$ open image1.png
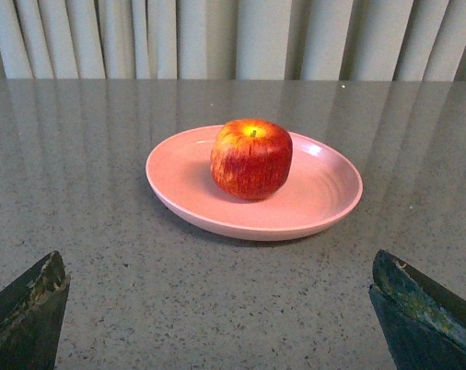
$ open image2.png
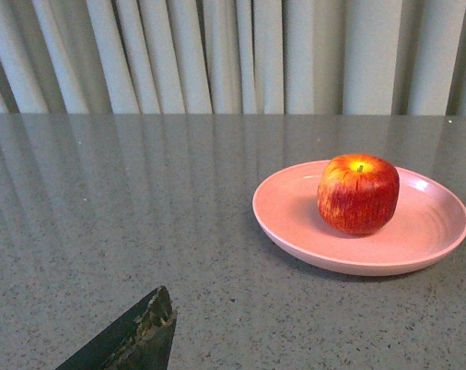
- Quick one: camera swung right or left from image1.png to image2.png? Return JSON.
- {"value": "left"}
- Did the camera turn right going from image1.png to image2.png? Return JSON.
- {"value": "no"}
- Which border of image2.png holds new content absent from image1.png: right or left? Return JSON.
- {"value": "left"}
